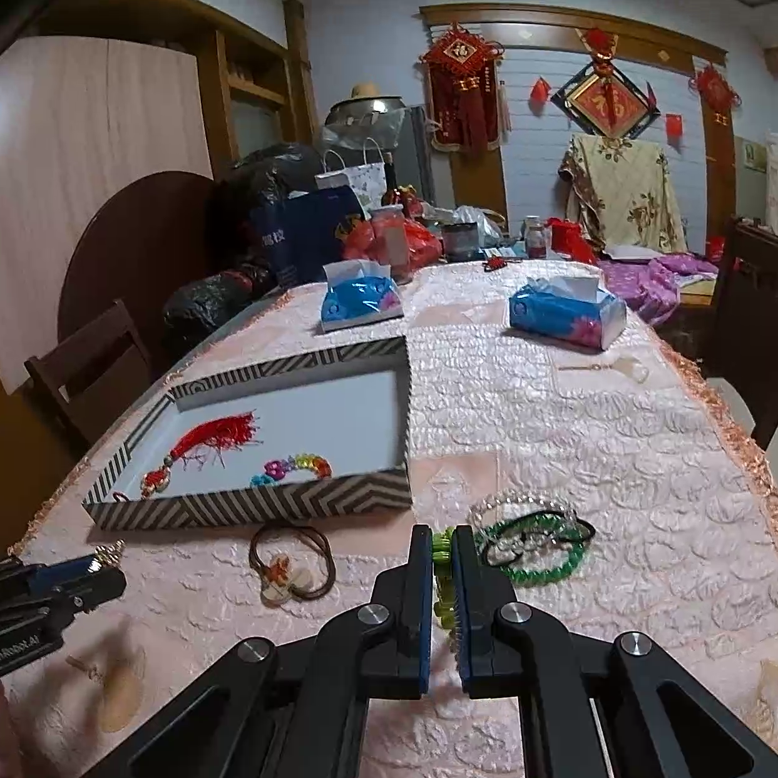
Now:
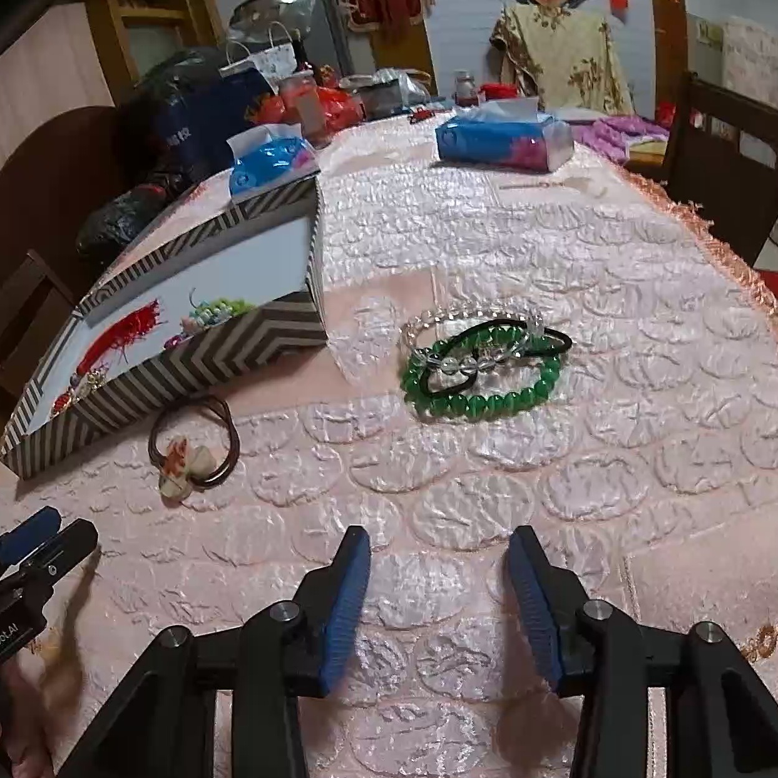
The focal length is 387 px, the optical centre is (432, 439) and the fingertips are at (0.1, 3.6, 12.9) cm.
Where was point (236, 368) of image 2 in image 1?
[335, 510]
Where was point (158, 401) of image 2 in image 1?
[261, 517]
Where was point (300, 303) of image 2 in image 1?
[398, 477]
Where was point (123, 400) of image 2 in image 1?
[230, 507]
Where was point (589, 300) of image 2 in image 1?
[616, 493]
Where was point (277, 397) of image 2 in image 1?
[369, 544]
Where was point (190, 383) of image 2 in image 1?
[294, 512]
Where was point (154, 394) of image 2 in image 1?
[260, 512]
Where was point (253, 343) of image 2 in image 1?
[354, 497]
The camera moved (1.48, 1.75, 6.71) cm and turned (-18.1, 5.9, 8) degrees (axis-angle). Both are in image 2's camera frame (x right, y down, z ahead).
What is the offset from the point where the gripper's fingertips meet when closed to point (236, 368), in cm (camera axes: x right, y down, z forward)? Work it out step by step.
Same point in image 1: (335, 510)
Lens distortion: too large to triangulate
Depth ≈ 19.0 cm
Right of the camera ≈ -10.8 cm
Down from the camera ≈ -3.9 cm
Offset = (right, down, depth) − fingertips = (-10.8, -3.9, 19.0) − (0.1, 3.6, 12.9) = (-10.9, -7.5, 6.1) cm
Between the fingers? no
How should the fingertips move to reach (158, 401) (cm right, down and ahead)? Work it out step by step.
Same point in image 1: (261, 517)
Lens distortion: too large to triangulate
Depth ≈ 18.9 cm
Right of the camera ≈ -16.5 cm
Down from the camera ≈ -2.3 cm
Offset = (right, down, depth) − fingertips = (-16.5, -2.3, 18.9) − (0.1, 3.6, 12.9) = (-16.6, -5.9, 6.0) cm
Between the fingers? no
